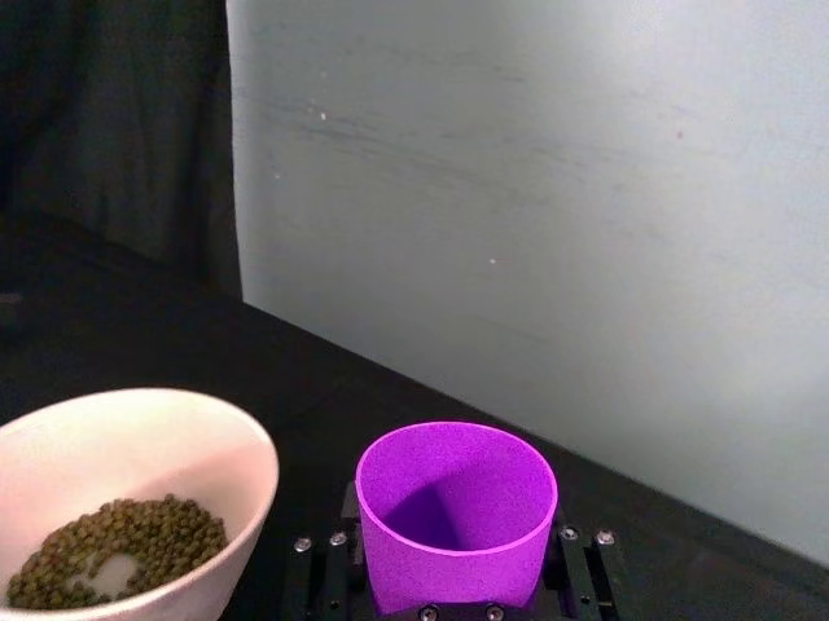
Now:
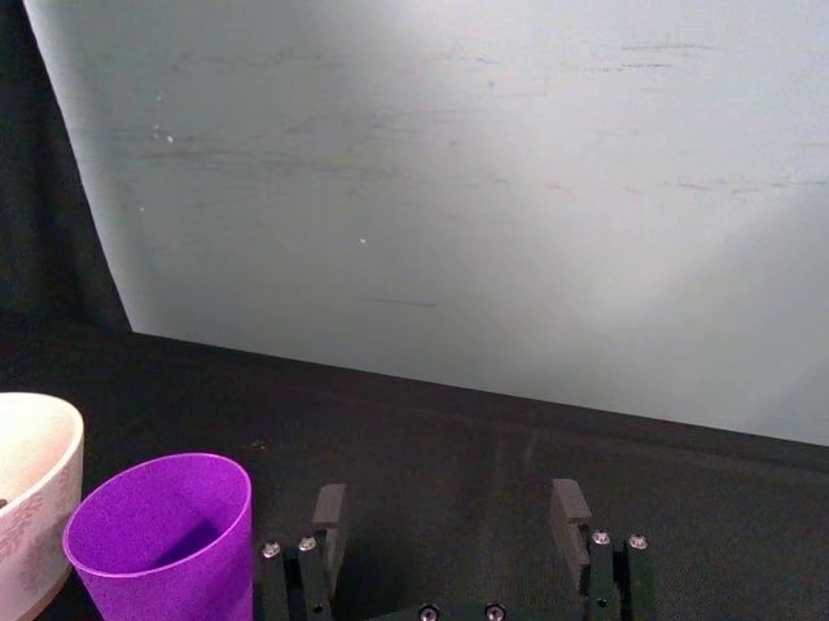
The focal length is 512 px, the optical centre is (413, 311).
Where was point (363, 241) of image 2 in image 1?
[493, 261]
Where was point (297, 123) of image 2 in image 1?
[457, 129]
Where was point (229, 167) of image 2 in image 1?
[376, 157]
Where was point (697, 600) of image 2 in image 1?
out of view
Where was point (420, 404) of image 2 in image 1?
[563, 473]
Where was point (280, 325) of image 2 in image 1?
[384, 320]
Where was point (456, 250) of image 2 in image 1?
[590, 294]
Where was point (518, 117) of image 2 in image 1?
[700, 175]
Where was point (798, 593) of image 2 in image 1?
out of view
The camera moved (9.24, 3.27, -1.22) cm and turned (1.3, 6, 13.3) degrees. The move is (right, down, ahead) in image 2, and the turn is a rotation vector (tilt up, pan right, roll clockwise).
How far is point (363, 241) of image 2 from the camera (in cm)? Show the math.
Same point in image 1: (493, 261)
Lens distortion: small
With the camera's turn undone = (493, 261) rotated by (-1.3, -6, -13.3) degrees = (427, 262)
Shift in x = 427 - 363 = 64 px
Pixels from centre = 427 - 413 = 14 px
Depth = (focal length × move right - pixels from centre × move ahead) / shift = (512 × 9.24 - 14 × (-1.22)) / 64 = (4730.88 - (-17.08)) / 64 = 4747.96 / 64 = 74.2 cm
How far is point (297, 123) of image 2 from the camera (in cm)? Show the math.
Same point in image 1: (457, 129)
Lens distortion: small
With the camera's turn undone = (457, 129) rotated by (-1.3, -6, -13.3) degrees = (362, 143)
Shift in x = 362 - 297 = 65 px
Pixels from centre = 362 - 413 = -51 px
Depth = (focal length × move right - pixels from centre × move ahead) / shift = (512 × 9.24 - (-51) × (-1.22)) / 65 = (4730.88 - 62.22) / 65 = 4668.66 / 65 = 71.8 cm
